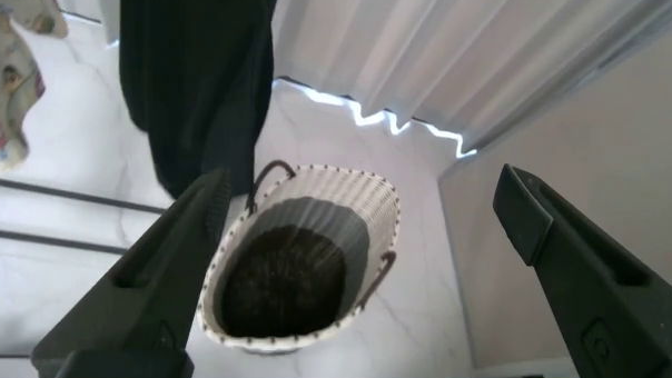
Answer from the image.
What's the distance from my viewpoint to the spot at (506,73)? No need to be exact. Answer in a sentence.
The spot at (506,73) is at a depth of 1.4 m.

What's the distance to the spot at (300,55) from the camera position? No need to be exact. Answer in a sentence.
The spot at (300,55) lies at roughly 1.4 m from the camera.

How long would a straight line from the spot at (300,55) to the spot at (411,330) be? No need to be exact. Answer in a sentence.
The direct distance between the spot at (300,55) and the spot at (411,330) works out to 1.1 m.

Where along the depth axis is the spot at (342,361), counting from the camera? No need to be exact. Answer in a sentence.
The depth of the spot at (342,361) is 1.1 m.

Is the camera closer to the spot at (343,66) than to the spot at (57,256)? Write 1 for yes and 0 for no.
0

